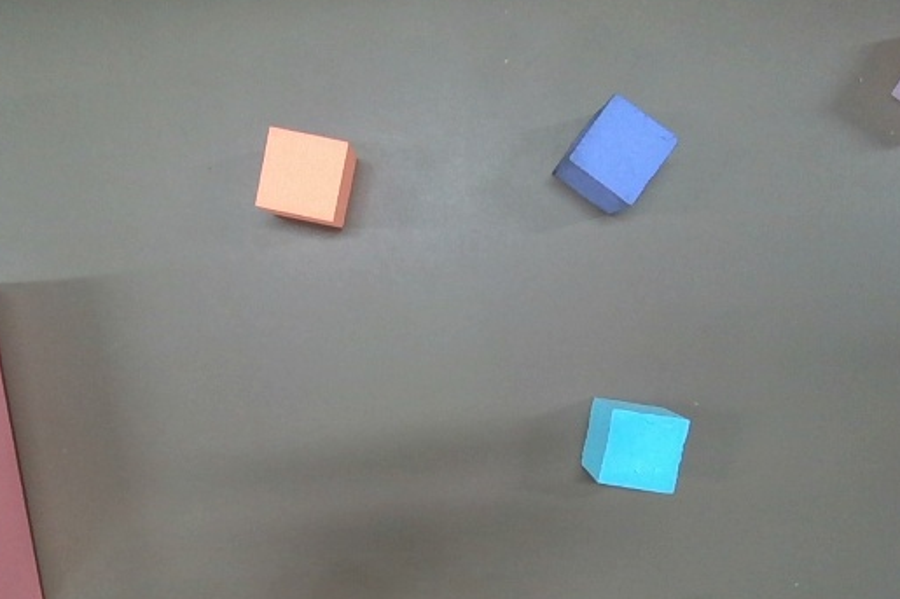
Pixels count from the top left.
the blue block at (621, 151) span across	0.06 metres
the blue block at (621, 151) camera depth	0.49 metres
